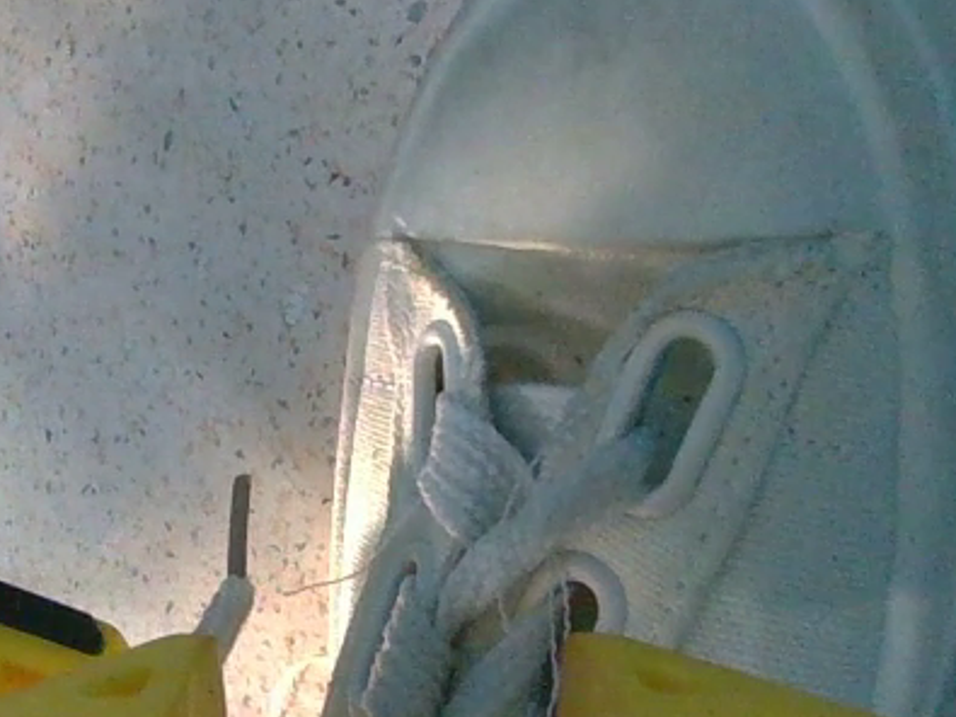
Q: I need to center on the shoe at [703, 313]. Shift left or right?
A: right
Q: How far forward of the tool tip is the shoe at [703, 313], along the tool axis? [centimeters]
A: 2.7 centimeters
